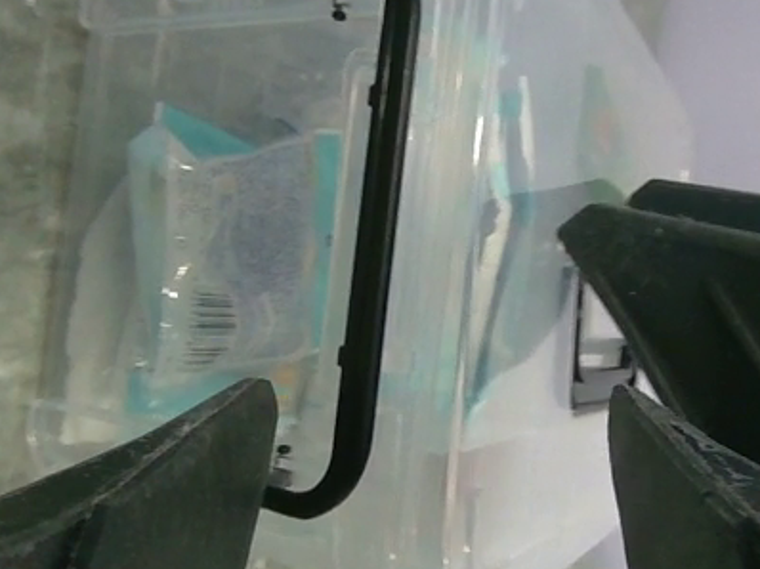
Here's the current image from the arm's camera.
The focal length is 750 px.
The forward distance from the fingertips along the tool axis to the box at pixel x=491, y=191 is 0.04 m.
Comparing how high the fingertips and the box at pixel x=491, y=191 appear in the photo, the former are lower.
